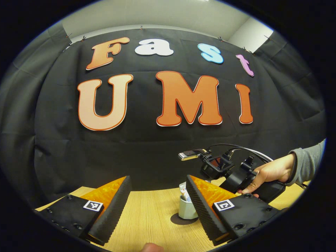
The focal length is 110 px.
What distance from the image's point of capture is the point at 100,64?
1.581 feet

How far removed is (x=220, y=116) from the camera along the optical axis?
23.94 inches

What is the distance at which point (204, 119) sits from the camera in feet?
1.907

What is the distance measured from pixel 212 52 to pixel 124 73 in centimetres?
68.2

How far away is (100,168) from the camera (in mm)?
466

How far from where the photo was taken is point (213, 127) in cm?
60.1

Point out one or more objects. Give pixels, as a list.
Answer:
- dark round coaster (177, 220)
- cup (187, 209)

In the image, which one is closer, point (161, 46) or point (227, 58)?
point (161, 46)

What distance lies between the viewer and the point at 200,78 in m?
0.585

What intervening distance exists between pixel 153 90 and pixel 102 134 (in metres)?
0.351

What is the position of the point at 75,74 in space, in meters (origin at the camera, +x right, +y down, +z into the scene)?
(-0.556, -0.368, 0.443)

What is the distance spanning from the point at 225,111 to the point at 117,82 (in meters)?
0.642

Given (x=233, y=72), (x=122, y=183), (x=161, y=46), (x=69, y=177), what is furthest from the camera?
(x=233, y=72)

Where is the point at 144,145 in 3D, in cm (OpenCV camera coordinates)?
(-11.2, 10.9, 51.8)

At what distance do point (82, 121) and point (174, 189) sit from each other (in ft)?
2.161

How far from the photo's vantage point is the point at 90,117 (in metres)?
0.451

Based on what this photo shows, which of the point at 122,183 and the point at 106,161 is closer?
the point at 122,183

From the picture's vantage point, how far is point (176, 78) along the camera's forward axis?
0.554 m
